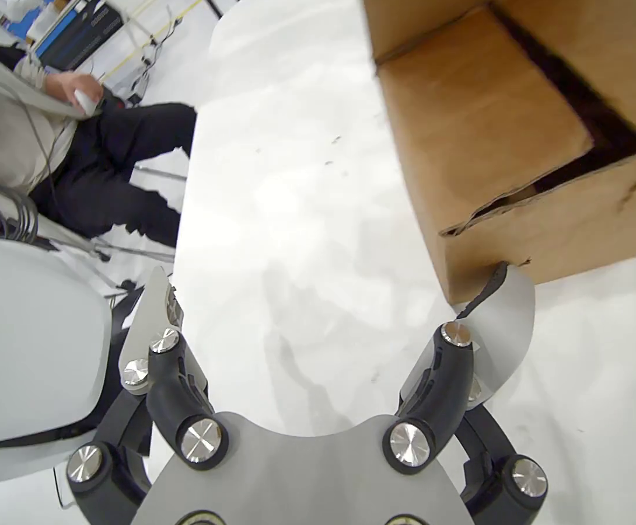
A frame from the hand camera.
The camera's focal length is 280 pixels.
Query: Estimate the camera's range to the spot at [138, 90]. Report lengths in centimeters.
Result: The camera is 177.1 cm from the spot at [138, 90].
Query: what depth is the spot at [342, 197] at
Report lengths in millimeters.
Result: Maybe 191 mm.
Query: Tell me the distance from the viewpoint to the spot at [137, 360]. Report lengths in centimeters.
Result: I'd say 8.4 cm.
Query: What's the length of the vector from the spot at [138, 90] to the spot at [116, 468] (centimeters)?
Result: That's roughly 238.8 cm.
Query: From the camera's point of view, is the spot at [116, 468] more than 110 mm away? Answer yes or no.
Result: No
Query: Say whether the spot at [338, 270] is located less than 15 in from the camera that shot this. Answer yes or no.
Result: Yes
